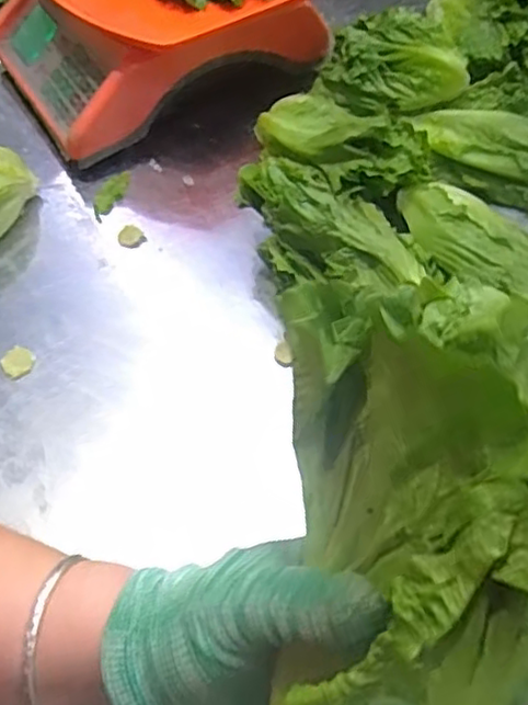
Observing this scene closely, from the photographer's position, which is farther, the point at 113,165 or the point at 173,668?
the point at 113,165

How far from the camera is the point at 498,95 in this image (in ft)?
2.081

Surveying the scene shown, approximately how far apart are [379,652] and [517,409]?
83 millimetres

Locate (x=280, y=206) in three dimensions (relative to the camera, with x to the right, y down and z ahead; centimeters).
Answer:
(1.2, -10.9, 52.6)

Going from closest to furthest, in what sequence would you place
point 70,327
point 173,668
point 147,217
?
point 173,668, point 70,327, point 147,217

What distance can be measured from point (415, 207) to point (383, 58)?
0.168 metres

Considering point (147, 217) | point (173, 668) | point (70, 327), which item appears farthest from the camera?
point (147, 217)

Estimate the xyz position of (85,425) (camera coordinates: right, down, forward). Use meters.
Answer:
(-0.132, 0.053, 0.537)

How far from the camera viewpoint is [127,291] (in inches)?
23.74

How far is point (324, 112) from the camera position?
2.067ft

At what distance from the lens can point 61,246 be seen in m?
0.631

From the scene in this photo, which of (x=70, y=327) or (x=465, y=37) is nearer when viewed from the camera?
(x=70, y=327)

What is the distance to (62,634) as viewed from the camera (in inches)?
11.17

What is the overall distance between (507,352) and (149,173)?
20.67 inches

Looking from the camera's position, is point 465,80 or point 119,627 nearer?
point 119,627

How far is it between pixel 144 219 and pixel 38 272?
0.105m

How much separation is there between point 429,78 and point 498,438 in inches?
19.49

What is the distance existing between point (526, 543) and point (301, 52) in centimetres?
66.9

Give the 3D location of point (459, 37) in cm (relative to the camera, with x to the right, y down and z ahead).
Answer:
(19.6, -31.5, 69.7)

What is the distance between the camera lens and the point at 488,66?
638mm

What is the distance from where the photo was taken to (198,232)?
64.7cm

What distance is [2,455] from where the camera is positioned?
0.519 meters

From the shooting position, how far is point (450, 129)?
2.083 ft
